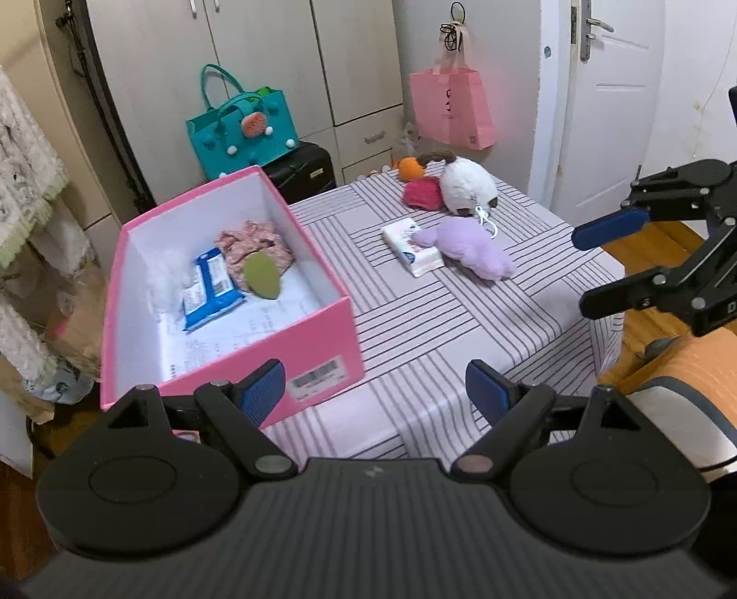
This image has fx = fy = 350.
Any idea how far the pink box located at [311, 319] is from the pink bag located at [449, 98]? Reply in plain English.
A string stretched from the pink box located at [311, 319] to the pink bag located at [449, 98] would measure 41.9 inches.
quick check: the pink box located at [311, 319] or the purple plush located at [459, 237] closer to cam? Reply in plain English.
Looking at the pink box located at [311, 319] and the purple plush located at [459, 237], what sits nearer the lens is the pink box.
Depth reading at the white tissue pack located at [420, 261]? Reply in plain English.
The estimated depth of the white tissue pack located at [420, 261] from the camera is 15.3 inches.
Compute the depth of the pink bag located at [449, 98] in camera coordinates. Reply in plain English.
The distance between the camera and the pink bag located at [449, 98] comes out to 39.9 inches.
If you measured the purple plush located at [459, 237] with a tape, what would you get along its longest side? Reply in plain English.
The true length of the purple plush located at [459, 237], not its pixel size, is 4.1 inches.
